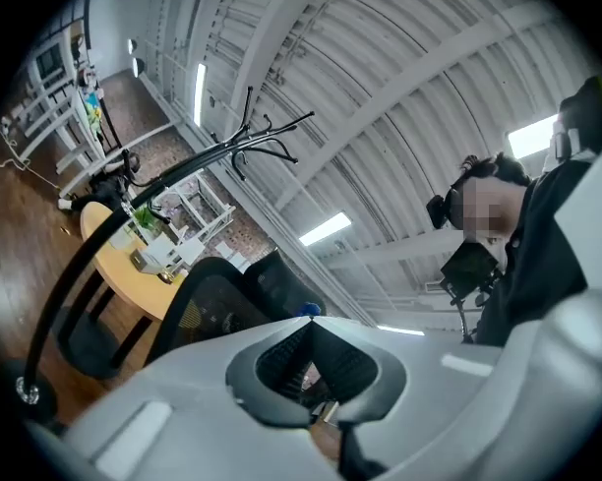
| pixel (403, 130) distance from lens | 3.7 feet |
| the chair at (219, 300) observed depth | 1.1 feet |
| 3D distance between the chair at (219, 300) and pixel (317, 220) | 8.5 feet |
